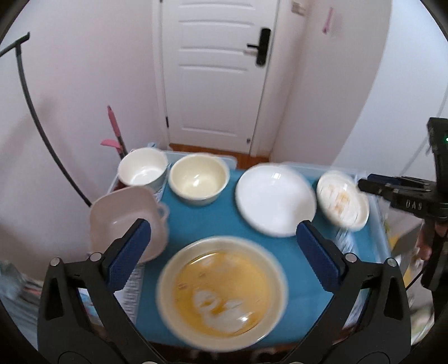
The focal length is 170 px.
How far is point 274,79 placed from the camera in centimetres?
96.2

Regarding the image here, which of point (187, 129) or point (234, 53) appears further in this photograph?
point (187, 129)

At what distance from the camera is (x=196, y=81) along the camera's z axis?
1.02m

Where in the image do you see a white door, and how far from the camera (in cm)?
(213, 70), 95.4 cm

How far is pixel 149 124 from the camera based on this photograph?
1.11 m

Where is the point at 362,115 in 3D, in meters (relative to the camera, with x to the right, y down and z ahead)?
(0.489, -0.210, 0.418)

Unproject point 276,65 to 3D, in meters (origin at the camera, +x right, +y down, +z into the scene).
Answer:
(0.350, -0.703, 0.887)

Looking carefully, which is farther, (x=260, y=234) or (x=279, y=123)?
(x=279, y=123)

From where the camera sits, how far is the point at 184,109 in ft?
3.87

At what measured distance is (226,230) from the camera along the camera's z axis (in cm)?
32.9

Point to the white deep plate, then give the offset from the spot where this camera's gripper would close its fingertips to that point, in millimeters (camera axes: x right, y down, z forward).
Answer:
(276, 200), offset (124, 22, 245)

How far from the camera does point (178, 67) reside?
0.93 meters

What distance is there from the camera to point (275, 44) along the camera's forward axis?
775 mm

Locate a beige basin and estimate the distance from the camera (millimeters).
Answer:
(123,221), 303 millimeters

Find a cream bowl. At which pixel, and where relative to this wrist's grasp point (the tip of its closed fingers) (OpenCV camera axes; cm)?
(199, 179), offset (-5.1, -2.7, 25.5)

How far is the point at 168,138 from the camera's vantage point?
4.528 ft

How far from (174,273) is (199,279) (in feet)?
0.14

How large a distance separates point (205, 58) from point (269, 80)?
439mm

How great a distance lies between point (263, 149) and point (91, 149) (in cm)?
127.0

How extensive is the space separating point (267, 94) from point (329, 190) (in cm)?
89.6

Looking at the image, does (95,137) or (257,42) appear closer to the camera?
(95,137)

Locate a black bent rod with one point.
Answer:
(34,112)

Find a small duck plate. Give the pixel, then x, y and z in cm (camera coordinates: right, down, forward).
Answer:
(343,204), at (32.0, 7.6, 36.3)
